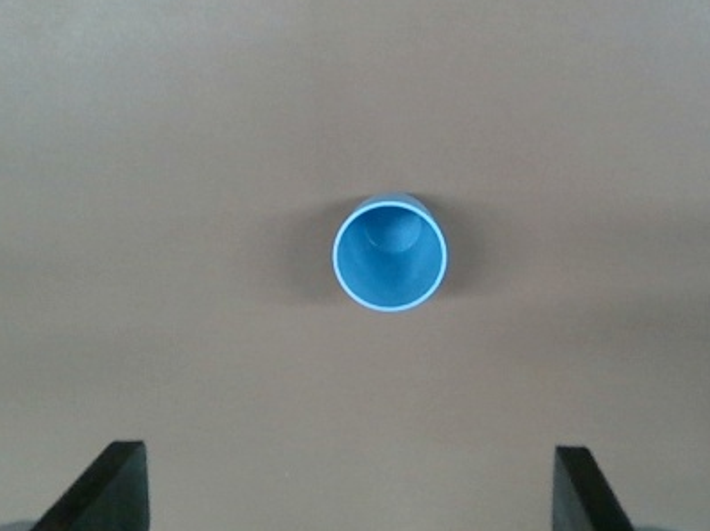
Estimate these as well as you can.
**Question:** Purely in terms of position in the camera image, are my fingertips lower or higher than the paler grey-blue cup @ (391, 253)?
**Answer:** lower

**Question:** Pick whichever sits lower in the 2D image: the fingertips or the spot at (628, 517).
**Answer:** the spot at (628, 517)

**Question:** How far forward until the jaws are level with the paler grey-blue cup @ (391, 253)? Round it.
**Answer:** 0.41 m

